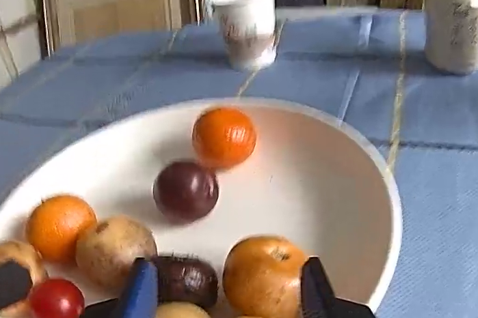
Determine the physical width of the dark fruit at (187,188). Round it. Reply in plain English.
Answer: 4 cm, roughly.
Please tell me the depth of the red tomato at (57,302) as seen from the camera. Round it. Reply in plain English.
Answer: Approximately 20 cm.
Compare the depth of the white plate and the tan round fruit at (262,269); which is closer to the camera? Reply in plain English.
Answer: Looks like the tan round fruit.
